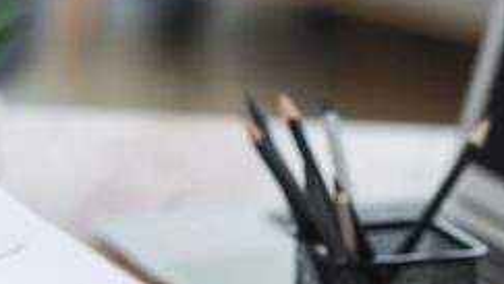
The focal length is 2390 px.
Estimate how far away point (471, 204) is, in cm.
161.1
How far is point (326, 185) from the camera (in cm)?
131.0
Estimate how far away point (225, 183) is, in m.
1.689
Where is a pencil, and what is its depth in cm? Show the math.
Location: (312, 175)
Edges: (285, 94), (339, 251)
Span in pixels = √((339 - 285)² + (251 - 94)²) = 166 px
Real span ≈ 9.1 cm
Depth = focal length · real span / span in pixels = 2390 · 9.1 / 166 = 131.0 cm
